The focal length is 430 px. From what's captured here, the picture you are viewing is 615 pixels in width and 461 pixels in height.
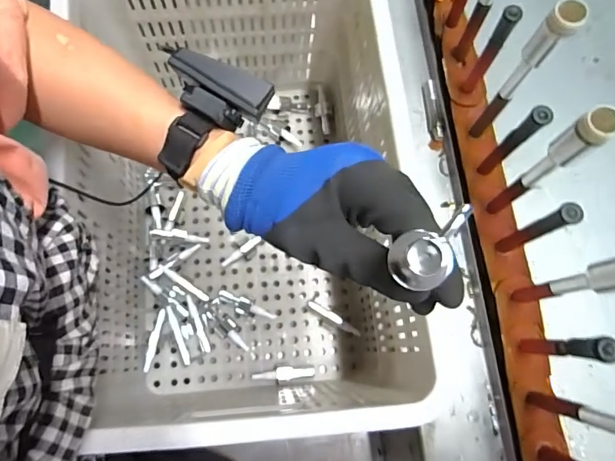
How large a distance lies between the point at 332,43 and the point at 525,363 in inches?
19.50

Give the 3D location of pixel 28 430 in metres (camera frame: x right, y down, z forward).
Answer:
(-0.190, 0.136, 0.285)

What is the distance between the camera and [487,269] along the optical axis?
1.716 ft

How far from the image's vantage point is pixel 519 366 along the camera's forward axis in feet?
1.593

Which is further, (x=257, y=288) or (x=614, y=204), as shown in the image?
(x=257, y=288)

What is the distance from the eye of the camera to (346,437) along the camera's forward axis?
64.9 cm

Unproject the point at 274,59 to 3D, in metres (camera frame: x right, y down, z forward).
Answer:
(-0.056, -0.286, 0.726)

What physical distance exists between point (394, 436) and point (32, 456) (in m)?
0.489

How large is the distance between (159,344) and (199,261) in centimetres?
13.7

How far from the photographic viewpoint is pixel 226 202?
11.53 inches

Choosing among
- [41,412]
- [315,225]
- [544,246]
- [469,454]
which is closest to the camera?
[315,225]

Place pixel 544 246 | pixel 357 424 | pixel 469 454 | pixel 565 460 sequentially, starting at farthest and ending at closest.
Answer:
1. pixel 544 246
2. pixel 469 454
3. pixel 565 460
4. pixel 357 424

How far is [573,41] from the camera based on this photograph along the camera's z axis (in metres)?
0.618

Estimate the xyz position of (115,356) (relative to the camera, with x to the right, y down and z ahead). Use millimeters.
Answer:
(-233, 153, 515)

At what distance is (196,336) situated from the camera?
637 millimetres

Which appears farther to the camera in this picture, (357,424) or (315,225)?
(357,424)

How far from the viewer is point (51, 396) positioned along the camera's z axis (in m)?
0.297

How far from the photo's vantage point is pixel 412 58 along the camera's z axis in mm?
609

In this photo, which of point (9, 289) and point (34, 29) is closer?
point (9, 289)

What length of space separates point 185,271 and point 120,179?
169 mm

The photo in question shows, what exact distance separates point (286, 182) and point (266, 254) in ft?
1.366

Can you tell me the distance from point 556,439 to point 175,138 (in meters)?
0.478

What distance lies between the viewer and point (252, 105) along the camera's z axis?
0.294 meters
